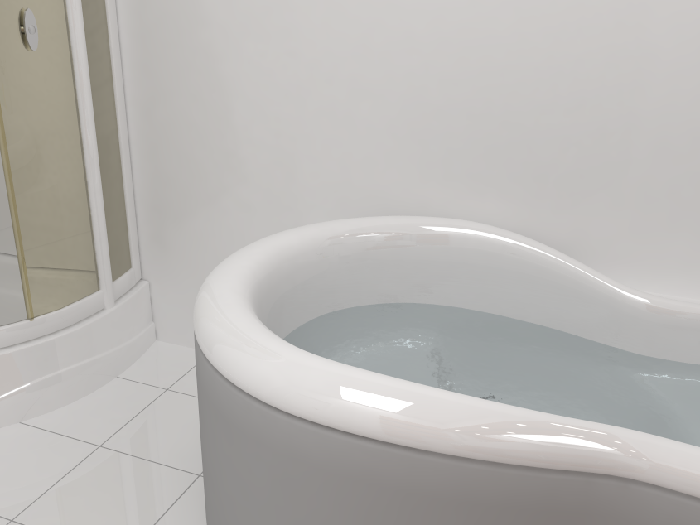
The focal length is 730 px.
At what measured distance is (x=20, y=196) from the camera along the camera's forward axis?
204 centimetres

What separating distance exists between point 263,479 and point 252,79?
1.28 metres

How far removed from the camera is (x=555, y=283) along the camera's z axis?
73.6 inches

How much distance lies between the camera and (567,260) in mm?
1853

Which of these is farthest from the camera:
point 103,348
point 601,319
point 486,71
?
point 103,348

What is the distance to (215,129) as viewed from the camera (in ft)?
7.54

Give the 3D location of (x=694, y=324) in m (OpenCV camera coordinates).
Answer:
(0.79, 0.14, 1.71)

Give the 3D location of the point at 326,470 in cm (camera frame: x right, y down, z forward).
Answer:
(-4, 35, 124)

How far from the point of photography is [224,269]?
1643 mm

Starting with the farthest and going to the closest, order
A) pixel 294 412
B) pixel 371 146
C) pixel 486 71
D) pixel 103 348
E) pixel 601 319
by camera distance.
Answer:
pixel 103 348
pixel 371 146
pixel 486 71
pixel 601 319
pixel 294 412

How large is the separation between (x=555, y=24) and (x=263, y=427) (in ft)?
4.05

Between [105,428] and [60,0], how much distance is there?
1233 millimetres

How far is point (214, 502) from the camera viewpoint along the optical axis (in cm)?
154

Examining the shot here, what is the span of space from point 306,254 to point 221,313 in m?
0.45

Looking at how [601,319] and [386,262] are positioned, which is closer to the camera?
[601,319]

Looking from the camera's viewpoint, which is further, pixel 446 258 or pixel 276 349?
pixel 446 258

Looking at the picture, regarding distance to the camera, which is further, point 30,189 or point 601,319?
point 30,189

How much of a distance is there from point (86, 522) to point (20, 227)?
2.74 feet

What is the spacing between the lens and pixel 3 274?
2.79 meters

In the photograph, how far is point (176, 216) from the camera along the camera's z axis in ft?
8.10

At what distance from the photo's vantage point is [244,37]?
2157 mm

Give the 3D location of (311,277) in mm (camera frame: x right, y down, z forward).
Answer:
(-98, 39, 1877)

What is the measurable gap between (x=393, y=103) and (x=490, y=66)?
11.3 inches
